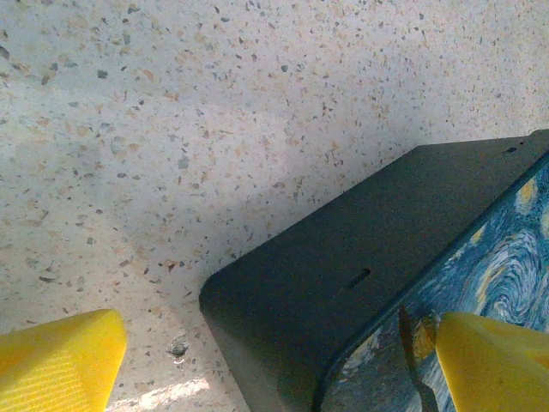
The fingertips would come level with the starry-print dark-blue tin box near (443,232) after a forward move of 0.8 in.
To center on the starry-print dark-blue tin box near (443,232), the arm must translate right.
